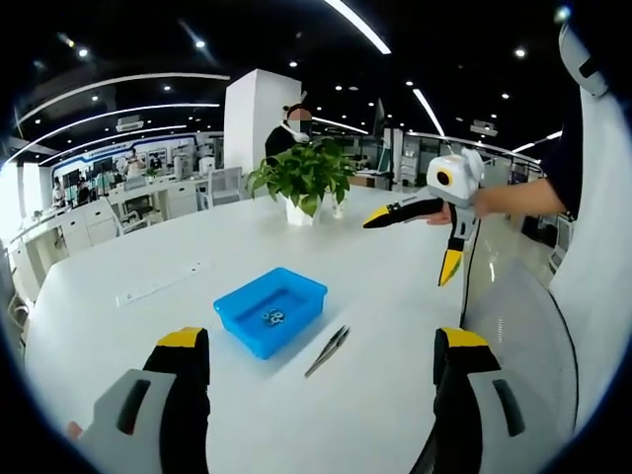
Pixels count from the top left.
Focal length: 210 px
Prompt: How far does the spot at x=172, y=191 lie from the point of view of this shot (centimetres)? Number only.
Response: 204.5

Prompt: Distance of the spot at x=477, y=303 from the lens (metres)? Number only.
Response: 0.326

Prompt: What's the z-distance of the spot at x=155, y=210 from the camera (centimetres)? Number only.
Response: 266.2

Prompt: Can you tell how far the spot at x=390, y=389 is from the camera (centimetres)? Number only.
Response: 21.7

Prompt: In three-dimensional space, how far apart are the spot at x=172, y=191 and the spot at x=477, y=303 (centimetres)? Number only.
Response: 283.3

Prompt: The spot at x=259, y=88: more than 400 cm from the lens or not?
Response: Nope.

